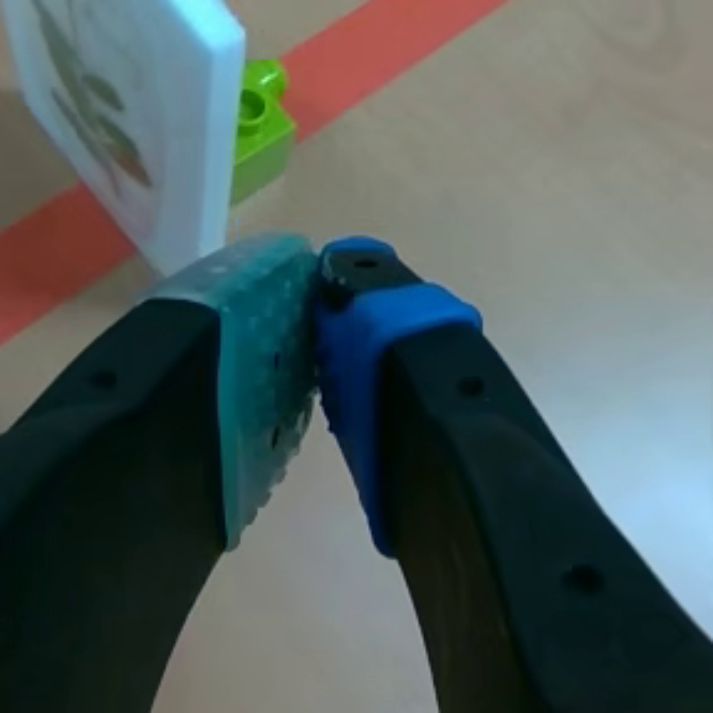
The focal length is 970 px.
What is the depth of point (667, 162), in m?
0.235
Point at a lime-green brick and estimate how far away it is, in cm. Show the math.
Position in the image: (263, 144)
Opposite edges: (260, 187), (273, 61)
Apparent size = √((273 - 260)² + (187 - 61)²) = 127 px
Real size ≈ 2.7 cm
Distance from the camera = focal length · real size / apparent size = 970 · 2.7 / 127 = 20.6 cm
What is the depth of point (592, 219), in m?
0.226
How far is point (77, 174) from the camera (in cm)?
20.7
